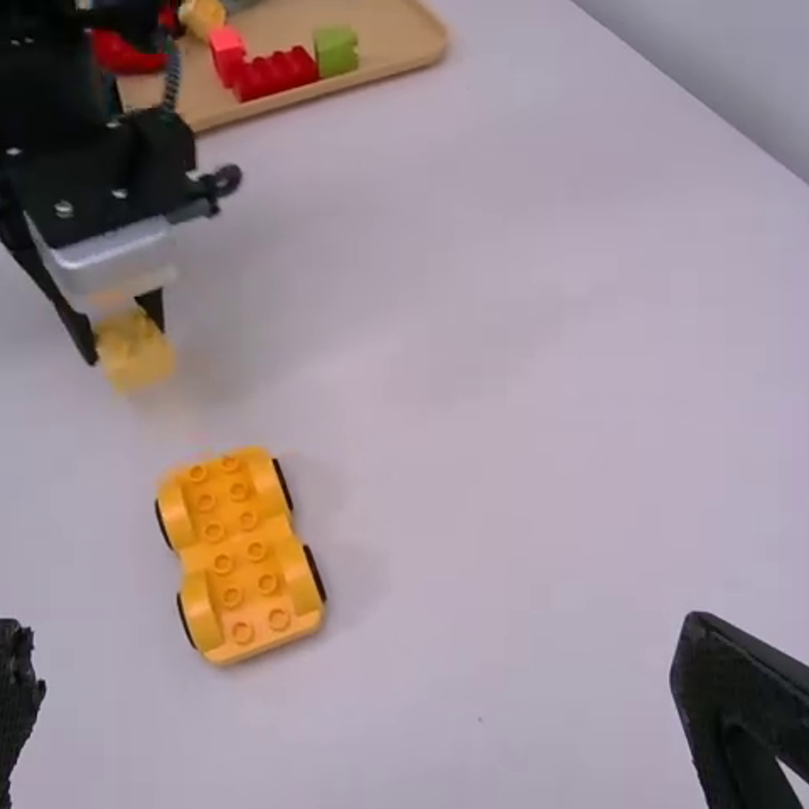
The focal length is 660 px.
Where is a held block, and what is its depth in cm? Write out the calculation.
Position in the image: (135, 351)
Edge pixels: (116, 315), (151, 385)
Span in pixels = √((151 - 116)² + (385 - 315)²) = 78 px
Physical span ≈ 3.8 cm
Depth = focal length × physical span / span in pixels = 660 × 3.8 / 78 = 32.2 cm
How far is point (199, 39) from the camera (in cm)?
56.0
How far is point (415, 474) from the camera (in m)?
0.33
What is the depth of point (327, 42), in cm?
49.8
